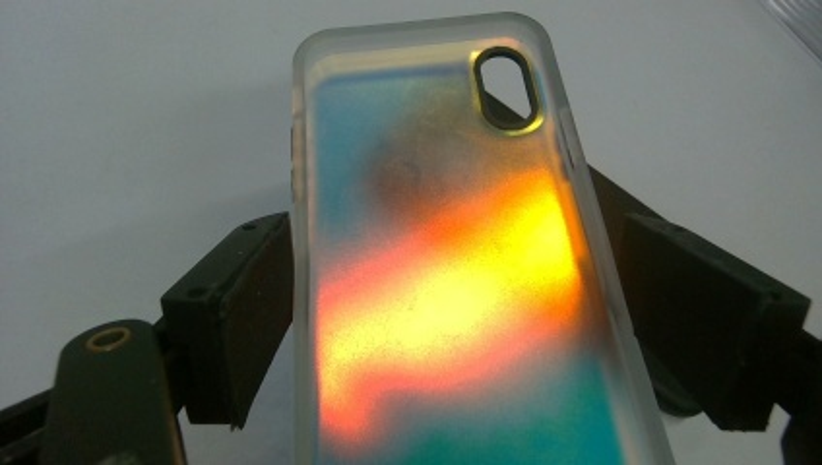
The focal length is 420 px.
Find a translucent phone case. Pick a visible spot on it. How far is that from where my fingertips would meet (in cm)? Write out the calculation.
Where the fingertips would meet: pixel (448, 240), depth ≈ 11.2 cm
Translucent phone case: pixel (446, 262), depth ≈ 8.7 cm
Ahead = object depth - fingertip depth = 8.7 - 11.2 = -2.5 cm
Right of the fingertips ≈ -0.3 cm
Down from the fingertips ≈ 0.4 cm
Distance = sqrt(ahead^2 + right^2 + down^2) = sqrt((-2.5)^2 + (-0.3)^2 + 0.4^2) = 2.5 cm
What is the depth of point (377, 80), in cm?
10.2
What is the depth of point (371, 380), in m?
0.080
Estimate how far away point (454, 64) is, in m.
0.103
